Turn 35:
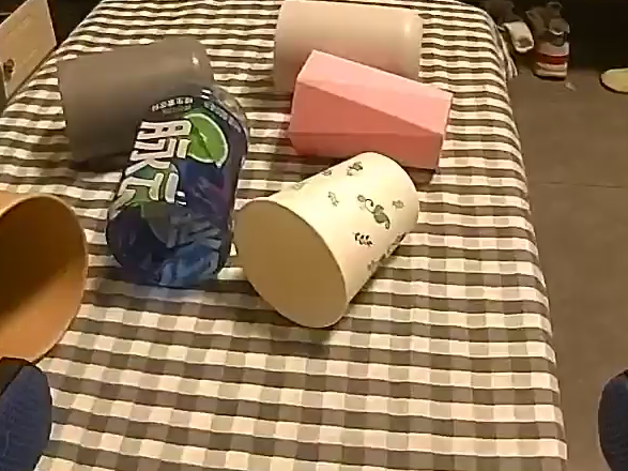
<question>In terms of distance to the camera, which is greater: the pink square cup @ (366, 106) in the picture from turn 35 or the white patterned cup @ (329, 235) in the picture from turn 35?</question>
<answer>The pink square cup is further away.</answer>
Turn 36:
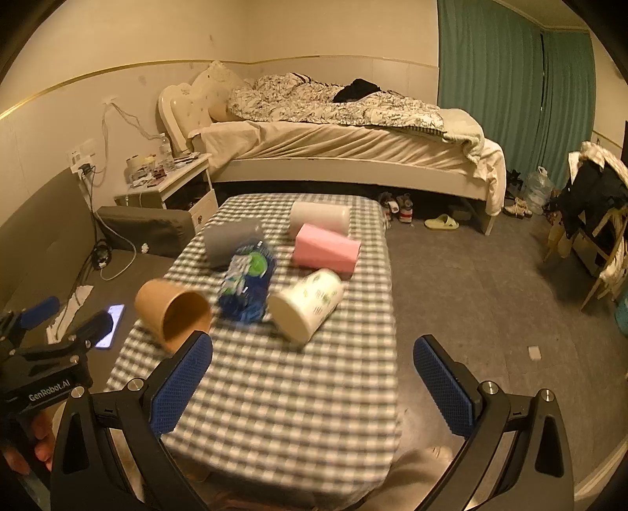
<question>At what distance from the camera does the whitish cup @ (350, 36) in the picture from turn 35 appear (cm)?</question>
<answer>45.4 centimetres.</answer>
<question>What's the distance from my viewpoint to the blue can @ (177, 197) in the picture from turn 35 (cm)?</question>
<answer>It's roughly 31.6 centimetres from the lens.</answer>
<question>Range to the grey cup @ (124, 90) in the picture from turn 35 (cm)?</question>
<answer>Close to 41.1 centimetres.</answer>
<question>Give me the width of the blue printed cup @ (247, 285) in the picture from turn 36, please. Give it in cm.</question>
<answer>Around 6.0 centimetres across.</answer>
